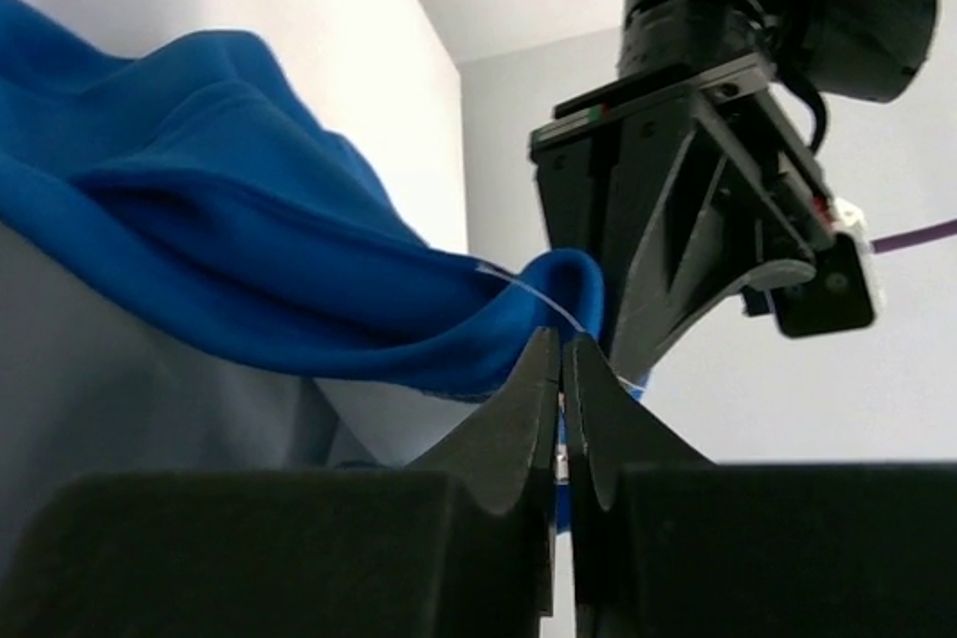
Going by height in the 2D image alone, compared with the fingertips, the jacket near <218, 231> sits higher.
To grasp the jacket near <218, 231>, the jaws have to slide left.
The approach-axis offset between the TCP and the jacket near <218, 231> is 1.1 inches.
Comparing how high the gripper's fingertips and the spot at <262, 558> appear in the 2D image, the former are higher.
